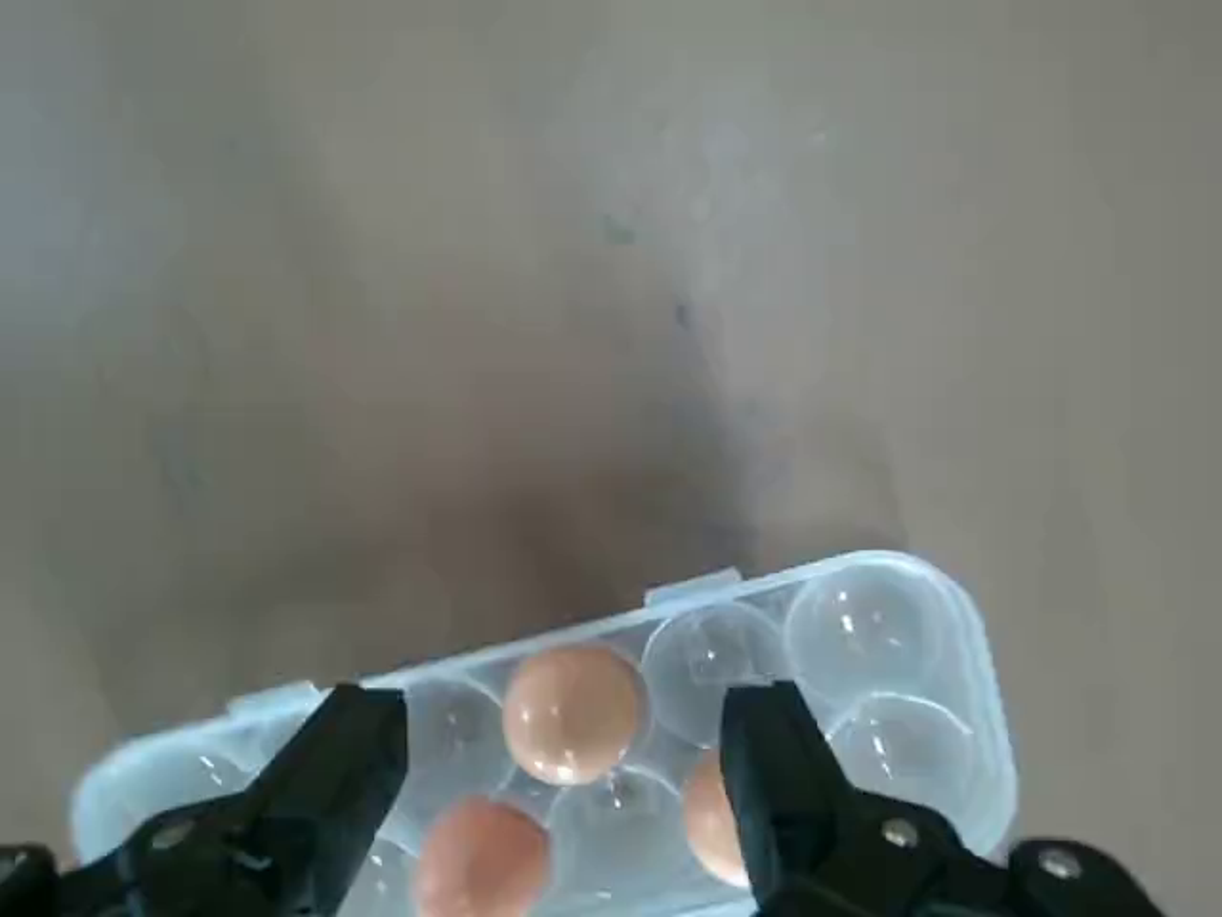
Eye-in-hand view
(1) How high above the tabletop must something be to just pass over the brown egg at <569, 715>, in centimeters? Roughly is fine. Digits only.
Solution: 5
